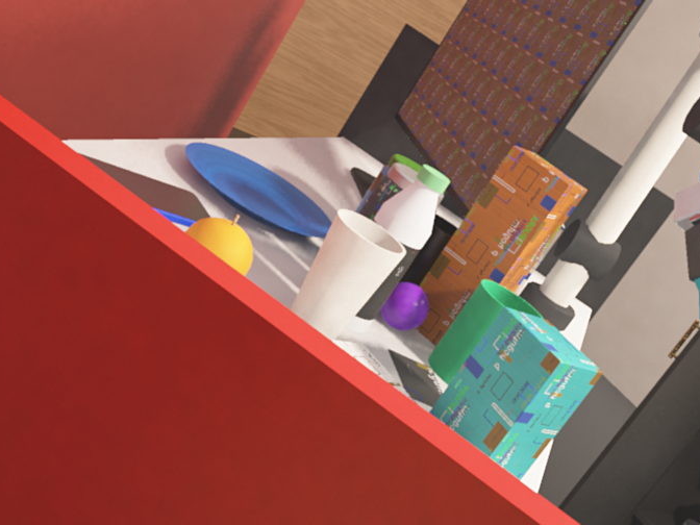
**Question:** How far are the point at (631, 260) and the box at (499, 235) from each other?
**Answer:** 73.9 cm

**Question:** The box at (499, 235) vs the monitor at (507, 84): is the first one nearer the camera? Return a boolean.
**Answer:** true

**Question:** Estimate the camera's range to the plate at (257, 191).
**Answer:** 111.6 cm

**Question:** Does the point at (349, 231) appear deeper in the image than the point at (467, 15)? Return a boolean.
**Answer:** false

**Question:** Which of these is closer to the viewer: the point at (523, 460) or the point at (631, 260)?
**Answer:** the point at (523, 460)

**Question:** Estimate how far from the lens the point at (428, 357) is.
**Answer:** 95.3 cm

**Question:** Give me the range from the camera to the point at (372, 322).
**Answer:** 95.3 cm

